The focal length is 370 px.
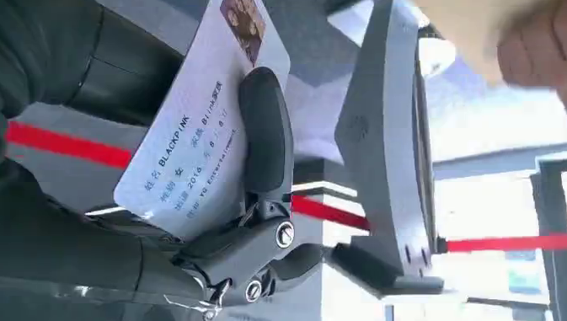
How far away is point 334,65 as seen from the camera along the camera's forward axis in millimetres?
1866

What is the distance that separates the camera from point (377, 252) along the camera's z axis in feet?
3.596

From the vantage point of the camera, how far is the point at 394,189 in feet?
3.778

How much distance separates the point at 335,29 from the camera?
5.198 feet

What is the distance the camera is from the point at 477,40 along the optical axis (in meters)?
0.388

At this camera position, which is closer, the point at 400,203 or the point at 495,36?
the point at 495,36

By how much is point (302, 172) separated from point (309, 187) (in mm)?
165

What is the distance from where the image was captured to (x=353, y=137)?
4.171 ft

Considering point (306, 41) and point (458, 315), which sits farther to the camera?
point (458, 315)

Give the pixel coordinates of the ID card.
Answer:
[198, 114]

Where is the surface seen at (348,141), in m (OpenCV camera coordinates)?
(0.223, -0.065, 1.283)

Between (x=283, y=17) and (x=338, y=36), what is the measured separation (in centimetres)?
27.4

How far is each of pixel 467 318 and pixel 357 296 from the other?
34.77 inches

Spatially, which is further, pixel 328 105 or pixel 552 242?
pixel 328 105

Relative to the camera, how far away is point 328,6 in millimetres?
1438

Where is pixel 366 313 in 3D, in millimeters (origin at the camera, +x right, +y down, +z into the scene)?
(715, 1325, 3199)

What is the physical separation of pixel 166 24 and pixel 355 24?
81.9cm

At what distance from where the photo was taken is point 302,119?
8.437 ft
